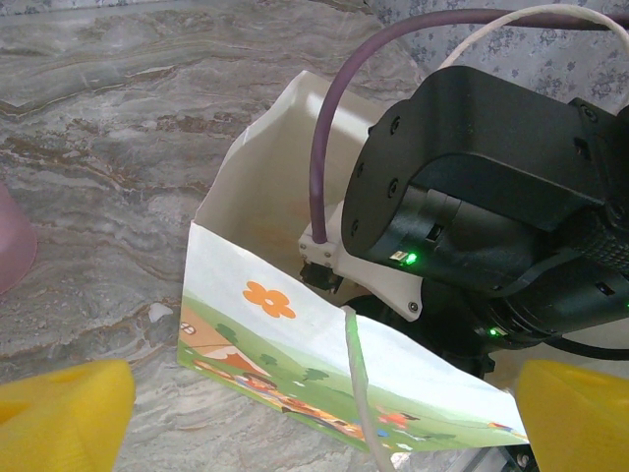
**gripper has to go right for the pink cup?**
No

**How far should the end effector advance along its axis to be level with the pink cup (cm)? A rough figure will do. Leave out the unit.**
22

